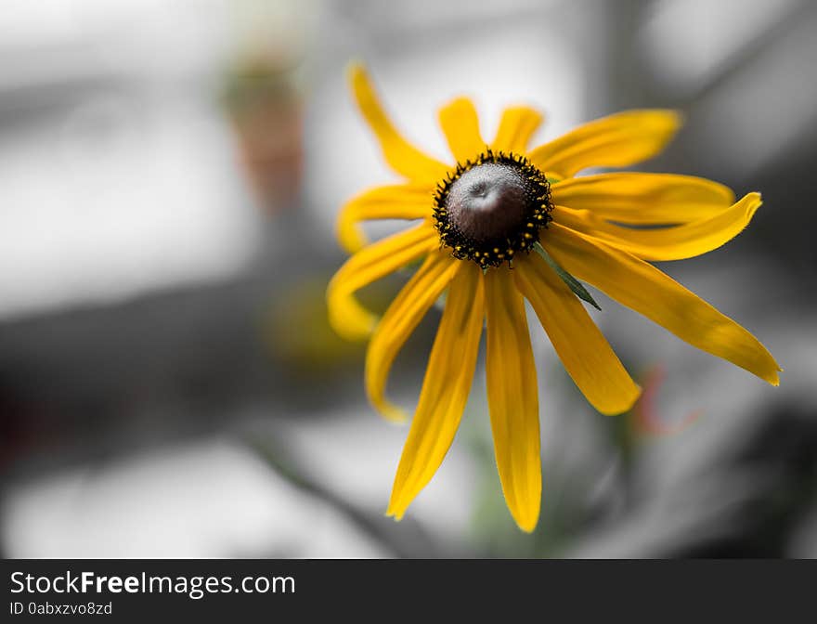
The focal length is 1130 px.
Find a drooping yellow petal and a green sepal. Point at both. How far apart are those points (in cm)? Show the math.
Drooping yellow petal: at (512, 398), depth ≈ 15.7 cm
Green sepal: at (566, 277), depth ≈ 16.1 cm
Difference across the image ≈ 1.9 cm
Depth difference = 16.1 − 15.7 = 0.4 cm
Straight-line distance = √(difference across the image² + depth difference²) = √(1.9² + 0.4²) = 1.9 cm
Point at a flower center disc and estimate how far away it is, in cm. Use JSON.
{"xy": [492, 208], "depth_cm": 15.6}
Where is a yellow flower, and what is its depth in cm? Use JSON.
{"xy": [505, 273], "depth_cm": 16.2}
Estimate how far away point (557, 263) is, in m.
0.161
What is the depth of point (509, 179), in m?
0.159
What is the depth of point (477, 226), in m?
0.158
